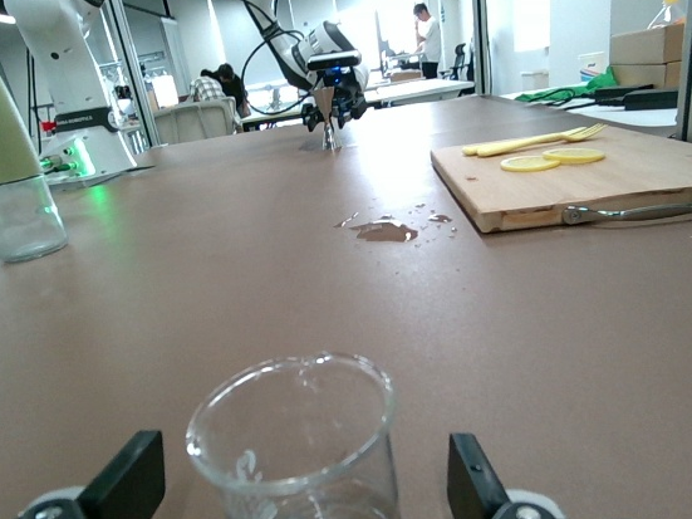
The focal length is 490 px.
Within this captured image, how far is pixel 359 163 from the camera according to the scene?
763mm

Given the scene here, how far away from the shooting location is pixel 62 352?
0.294 meters

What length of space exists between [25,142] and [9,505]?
45.4cm

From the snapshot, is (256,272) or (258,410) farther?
(256,272)

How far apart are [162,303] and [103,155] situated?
85.2 centimetres

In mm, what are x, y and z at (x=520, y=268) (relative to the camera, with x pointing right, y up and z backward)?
(110, -6, -307)

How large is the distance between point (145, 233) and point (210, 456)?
1.384 ft

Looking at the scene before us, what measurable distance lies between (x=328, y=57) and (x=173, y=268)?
0.672 m

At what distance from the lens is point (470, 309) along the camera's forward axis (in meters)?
0.267

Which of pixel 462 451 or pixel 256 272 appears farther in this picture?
pixel 256 272

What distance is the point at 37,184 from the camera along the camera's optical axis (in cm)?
52.3

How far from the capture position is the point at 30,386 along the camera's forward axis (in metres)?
0.260

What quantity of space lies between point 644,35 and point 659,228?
0.945 m

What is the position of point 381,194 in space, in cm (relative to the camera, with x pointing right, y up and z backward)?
(4.0, 7.4, -55.2)

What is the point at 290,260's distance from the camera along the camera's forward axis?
1.268ft

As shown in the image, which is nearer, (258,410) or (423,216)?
(258,410)

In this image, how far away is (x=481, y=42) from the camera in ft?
5.252

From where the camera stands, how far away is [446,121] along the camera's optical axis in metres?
1.106

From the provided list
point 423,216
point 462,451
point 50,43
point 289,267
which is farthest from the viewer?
point 50,43

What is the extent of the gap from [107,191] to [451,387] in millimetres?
876

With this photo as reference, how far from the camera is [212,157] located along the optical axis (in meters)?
1.154

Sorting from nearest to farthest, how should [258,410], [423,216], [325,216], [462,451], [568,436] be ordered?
[462,451], [568,436], [258,410], [423,216], [325,216]

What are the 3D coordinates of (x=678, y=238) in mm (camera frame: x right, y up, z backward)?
(216, 14, -314)
